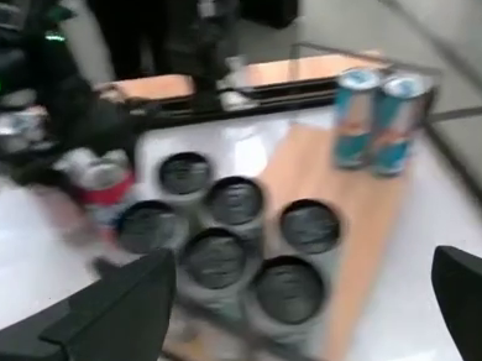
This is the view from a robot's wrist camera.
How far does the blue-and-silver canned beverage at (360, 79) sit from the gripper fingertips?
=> 44.4 centimeters.
